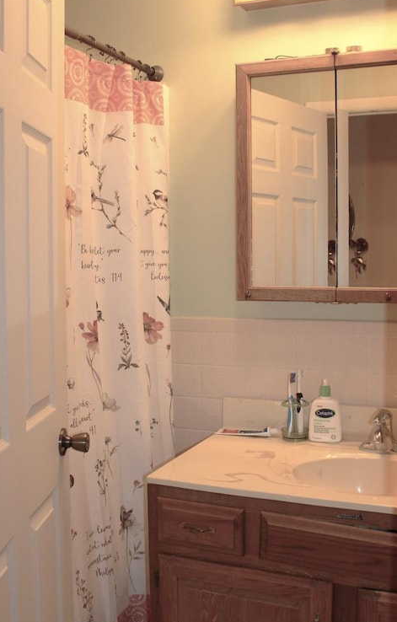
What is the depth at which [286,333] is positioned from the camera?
2245 mm

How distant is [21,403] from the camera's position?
1.30 m

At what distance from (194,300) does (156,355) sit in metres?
0.24

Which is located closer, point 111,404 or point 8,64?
point 8,64

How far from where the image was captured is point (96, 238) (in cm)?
210

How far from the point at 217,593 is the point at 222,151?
54.0 inches

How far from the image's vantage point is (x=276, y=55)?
7.21 ft

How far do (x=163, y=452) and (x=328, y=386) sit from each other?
0.61 m

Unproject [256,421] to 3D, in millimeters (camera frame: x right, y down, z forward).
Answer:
(194, 370, 2275)

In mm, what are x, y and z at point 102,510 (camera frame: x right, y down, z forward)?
(-292, 606, 2074)

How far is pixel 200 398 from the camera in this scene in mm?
2368

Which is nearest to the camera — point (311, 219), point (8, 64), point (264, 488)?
point (8, 64)

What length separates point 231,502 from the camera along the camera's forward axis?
1791 mm

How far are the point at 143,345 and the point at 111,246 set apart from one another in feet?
1.10

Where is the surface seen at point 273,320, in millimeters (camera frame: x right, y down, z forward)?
(249, 32, 2262)

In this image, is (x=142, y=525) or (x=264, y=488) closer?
(x=264, y=488)

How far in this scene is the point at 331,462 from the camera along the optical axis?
1.98 m

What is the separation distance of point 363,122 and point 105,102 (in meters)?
0.78

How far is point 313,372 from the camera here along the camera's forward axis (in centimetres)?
222

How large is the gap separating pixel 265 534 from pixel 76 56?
4.62ft

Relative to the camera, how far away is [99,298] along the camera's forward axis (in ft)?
6.91

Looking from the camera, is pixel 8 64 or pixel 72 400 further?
pixel 72 400

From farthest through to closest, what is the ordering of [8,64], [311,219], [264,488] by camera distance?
[311,219]
[264,488]
[8,64]
